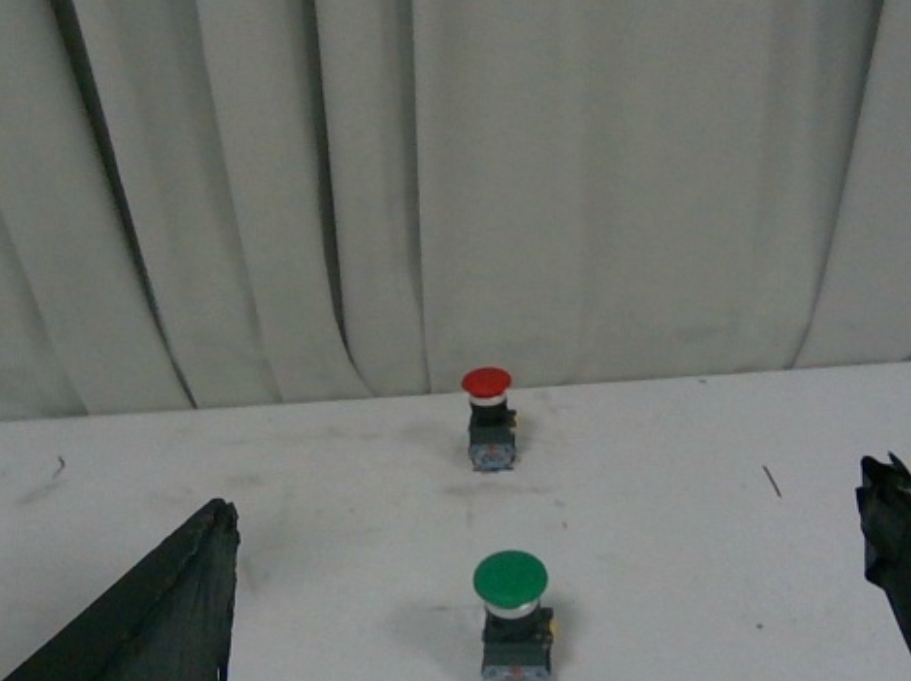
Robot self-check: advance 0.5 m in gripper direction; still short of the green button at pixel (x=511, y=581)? No
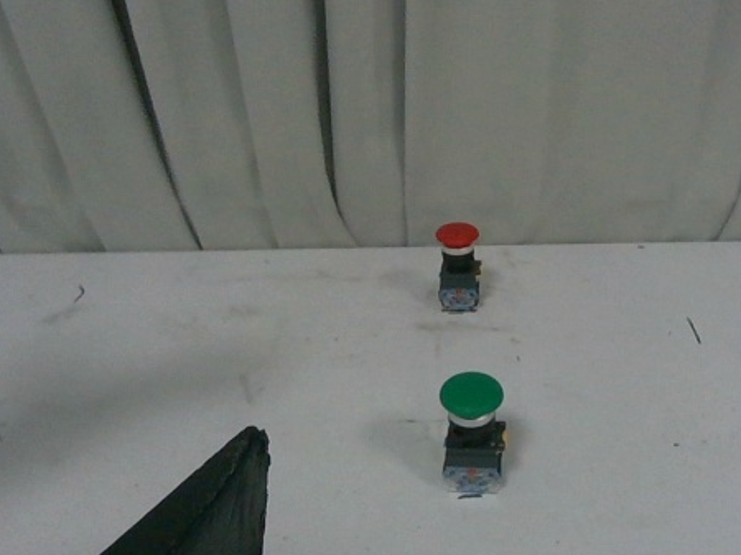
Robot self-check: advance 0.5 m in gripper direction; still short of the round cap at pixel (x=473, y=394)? No
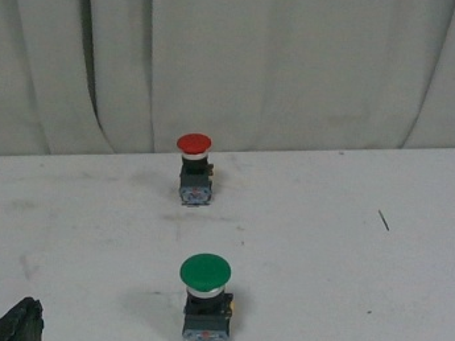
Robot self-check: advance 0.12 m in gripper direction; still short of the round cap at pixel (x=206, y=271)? Yes
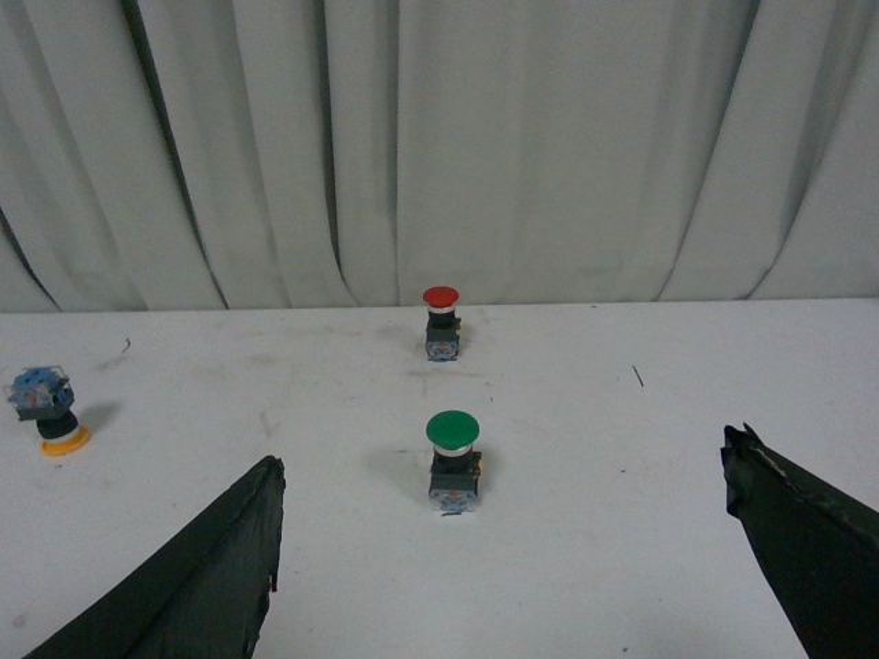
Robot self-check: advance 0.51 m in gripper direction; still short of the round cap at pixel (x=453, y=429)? No
